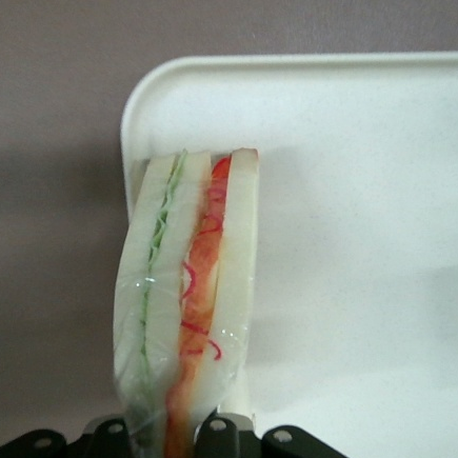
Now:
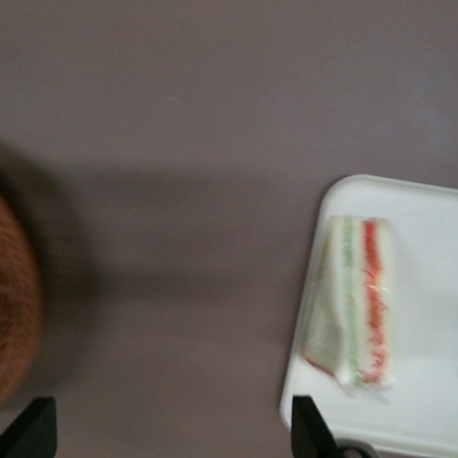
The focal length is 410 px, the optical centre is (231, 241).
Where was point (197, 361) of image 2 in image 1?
[9, 441]
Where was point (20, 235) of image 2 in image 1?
out of view
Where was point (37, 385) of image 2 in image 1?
out of view
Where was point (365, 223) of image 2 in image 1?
[208, 156]
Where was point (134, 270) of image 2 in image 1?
out of view
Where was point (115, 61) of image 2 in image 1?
out of view
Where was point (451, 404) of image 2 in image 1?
[435, 435]
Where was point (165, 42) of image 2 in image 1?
out of view
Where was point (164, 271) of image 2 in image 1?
out of view
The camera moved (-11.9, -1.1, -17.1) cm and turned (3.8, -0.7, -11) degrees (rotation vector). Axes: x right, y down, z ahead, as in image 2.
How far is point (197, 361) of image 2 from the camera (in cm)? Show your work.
In image 1: (9, 441)
Lens distortion: small
Corrected for the turn = (9, 441) rotated by (-3.8, 0.7, 11) degrees = (-29, 427)
Disparity in x = -29 - 197 = -226 px
Pixels from centre = -29 - 231 = -260 px
Depth = (focal length * move right - pixels from centre * move ahead) / disparity = (410 * (-11.9) - (-260) * (-17.1)) / (-226) = (-4879 - 4446) / (-226) = -9325 / (-226) = 41.3 cm
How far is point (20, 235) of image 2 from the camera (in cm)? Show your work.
In image 1: out of view, so can't triangulate
Estimated depth: about 34.3 cm
